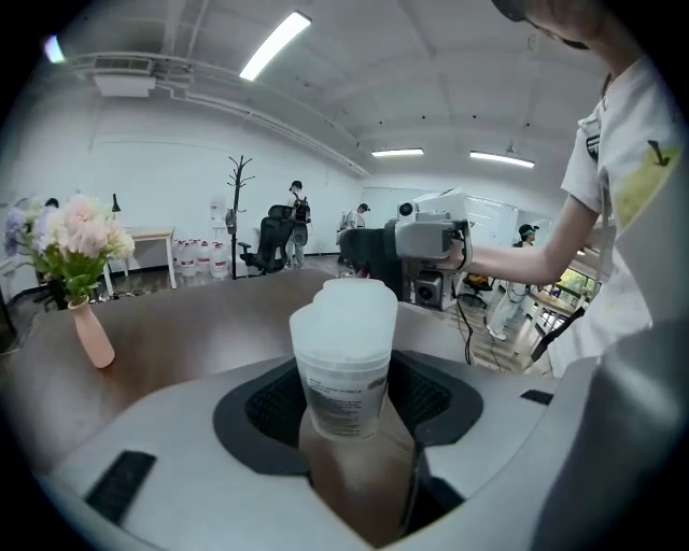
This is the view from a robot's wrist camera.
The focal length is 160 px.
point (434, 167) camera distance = 3445mm
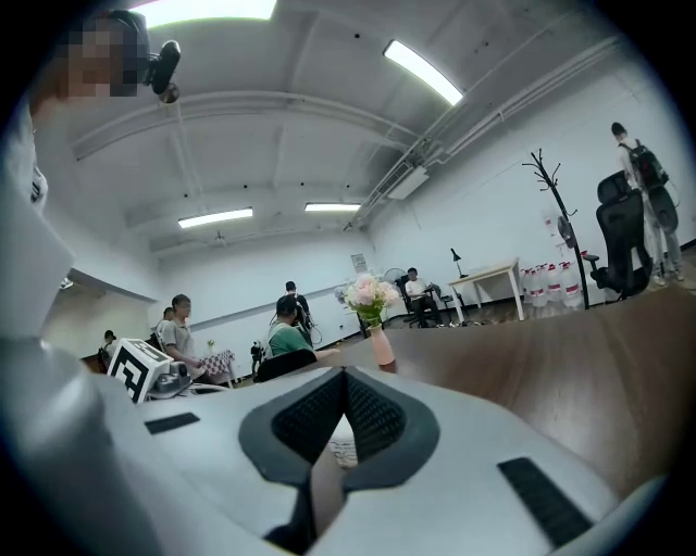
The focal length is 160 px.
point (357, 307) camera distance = 454mm
